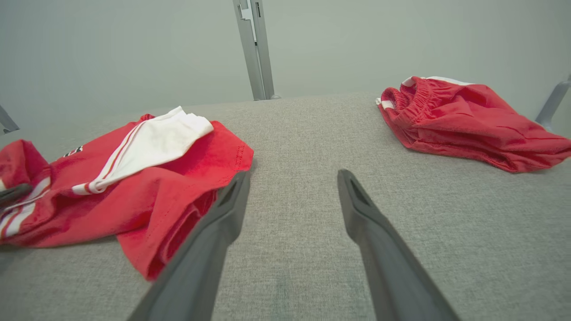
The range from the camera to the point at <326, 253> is 16.0 cm.
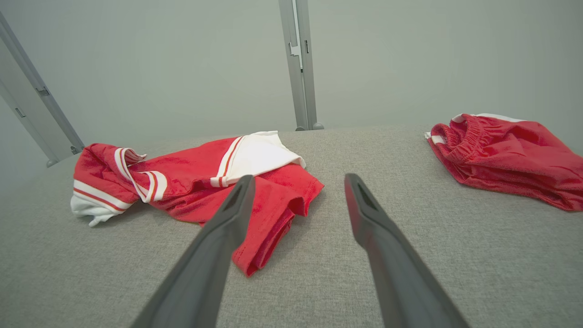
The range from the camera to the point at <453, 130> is 31.4 cm.
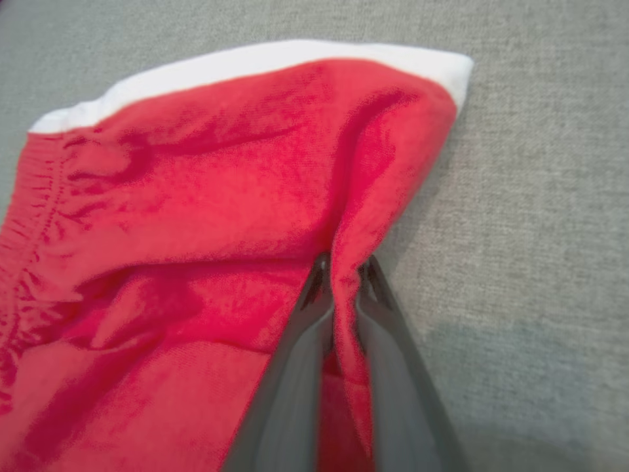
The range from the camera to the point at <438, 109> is 8.4 cm.
